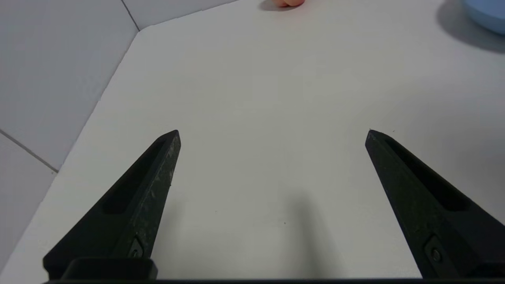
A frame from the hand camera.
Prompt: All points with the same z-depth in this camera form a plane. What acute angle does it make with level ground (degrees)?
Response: 45

